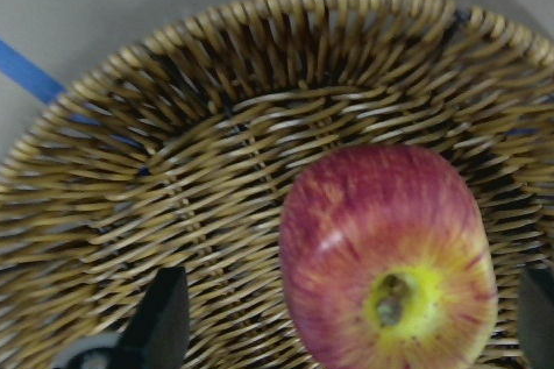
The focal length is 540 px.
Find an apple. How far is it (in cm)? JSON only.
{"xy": [390, 291], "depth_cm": 17.2}
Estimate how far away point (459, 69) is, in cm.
19.4
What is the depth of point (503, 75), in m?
0.197
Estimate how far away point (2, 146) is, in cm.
21.5
